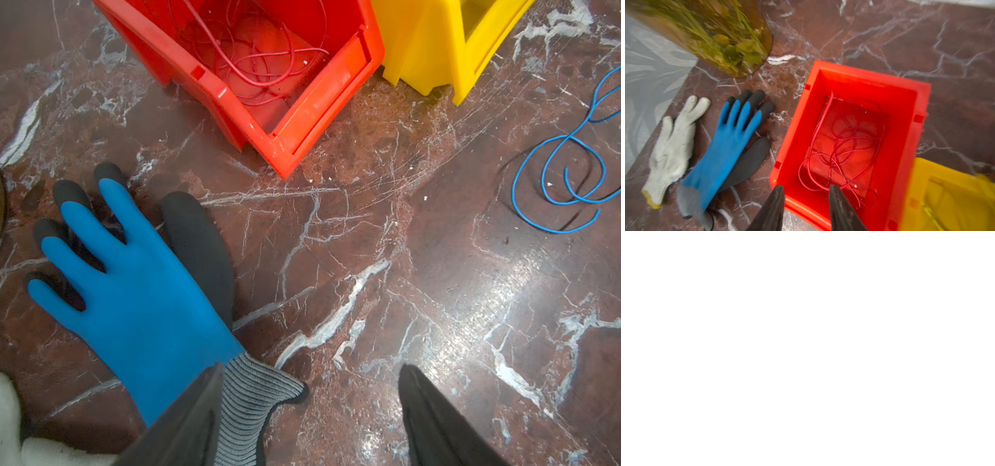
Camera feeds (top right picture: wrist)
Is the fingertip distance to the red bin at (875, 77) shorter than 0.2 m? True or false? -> True
